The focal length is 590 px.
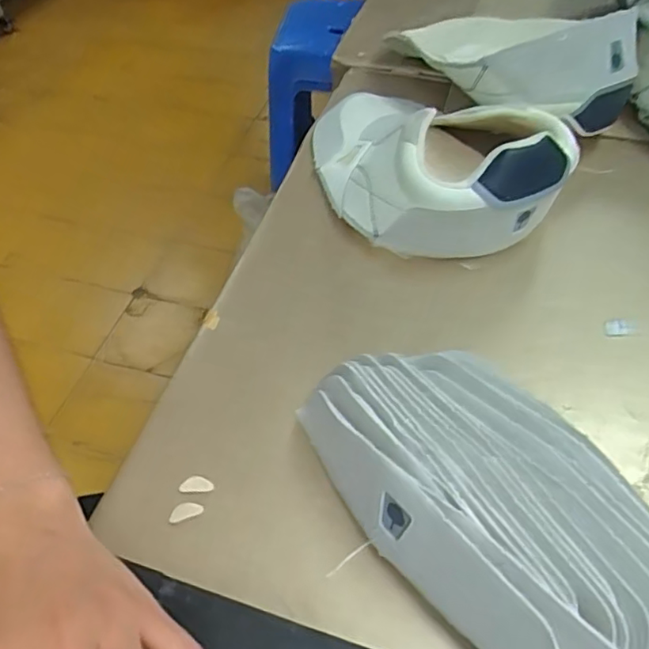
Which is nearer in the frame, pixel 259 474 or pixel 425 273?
pixel 259 474

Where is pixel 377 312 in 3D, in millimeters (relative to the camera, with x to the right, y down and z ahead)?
(37, -9, 412)

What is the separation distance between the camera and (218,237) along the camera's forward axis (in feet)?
4.984

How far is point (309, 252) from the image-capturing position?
0.451m

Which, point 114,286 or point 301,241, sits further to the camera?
point 114,286

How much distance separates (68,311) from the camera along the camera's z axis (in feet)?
4.703

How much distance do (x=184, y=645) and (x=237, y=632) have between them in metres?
0.036

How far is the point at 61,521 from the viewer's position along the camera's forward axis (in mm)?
268

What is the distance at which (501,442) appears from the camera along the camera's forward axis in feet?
0.936

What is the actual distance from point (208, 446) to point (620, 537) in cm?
22.1

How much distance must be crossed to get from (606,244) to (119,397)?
3.323 ft

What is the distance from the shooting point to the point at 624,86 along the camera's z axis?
476 millimetres

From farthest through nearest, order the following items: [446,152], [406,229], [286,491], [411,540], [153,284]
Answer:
[153,284]
[446,152]
[406,229]
[286,491]
[411,540]

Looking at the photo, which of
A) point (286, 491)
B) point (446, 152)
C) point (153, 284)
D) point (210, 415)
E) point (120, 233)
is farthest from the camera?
point (120, 233)

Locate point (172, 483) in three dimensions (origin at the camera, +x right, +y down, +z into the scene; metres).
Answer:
(-0.086, 0.090, 0.334)

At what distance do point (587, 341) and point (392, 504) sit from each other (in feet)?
0.617

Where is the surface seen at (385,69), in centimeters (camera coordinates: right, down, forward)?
(6.3, -26.3, 60.6)

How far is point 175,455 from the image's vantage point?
0.347 metres

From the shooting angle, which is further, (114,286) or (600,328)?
(114,286)

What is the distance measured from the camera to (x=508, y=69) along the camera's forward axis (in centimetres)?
45.8

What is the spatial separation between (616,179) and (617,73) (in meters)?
0.084

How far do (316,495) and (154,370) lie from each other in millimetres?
1012

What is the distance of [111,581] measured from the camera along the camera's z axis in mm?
247
